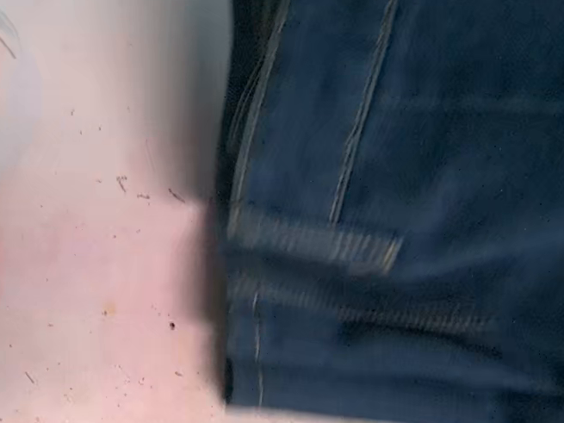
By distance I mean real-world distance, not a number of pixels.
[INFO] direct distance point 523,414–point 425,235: 0.119 metres.
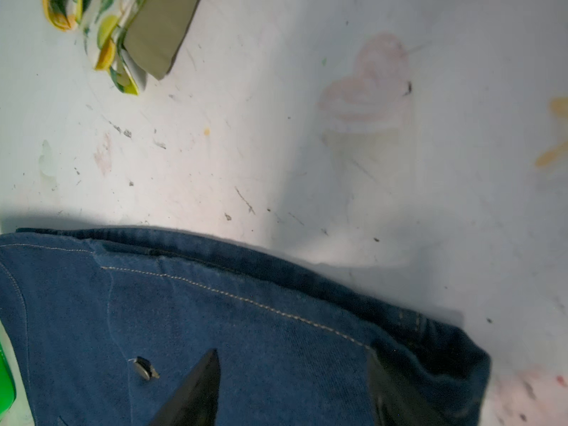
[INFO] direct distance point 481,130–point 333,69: 0.059 metres.
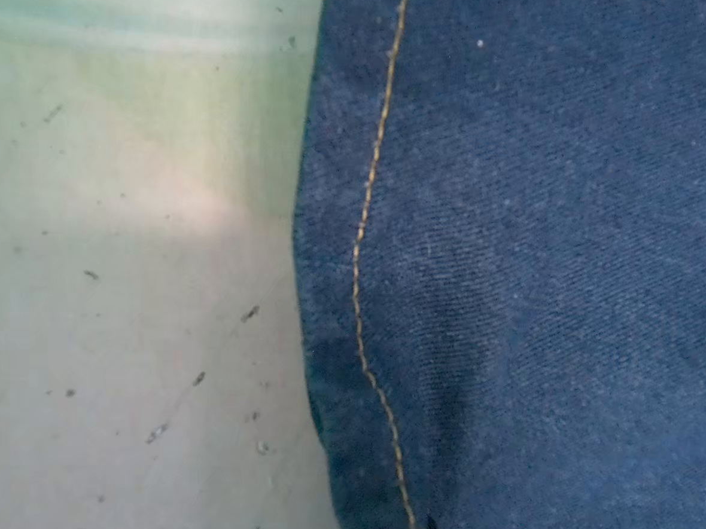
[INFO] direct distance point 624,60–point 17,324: 0.142 metres.
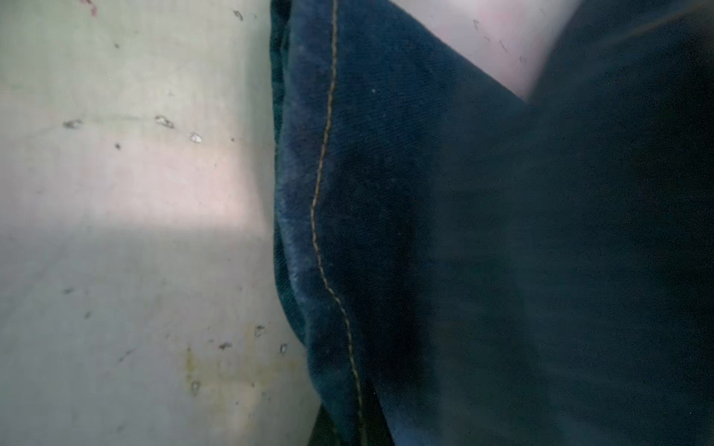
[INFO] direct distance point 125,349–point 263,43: 0.098 metres.
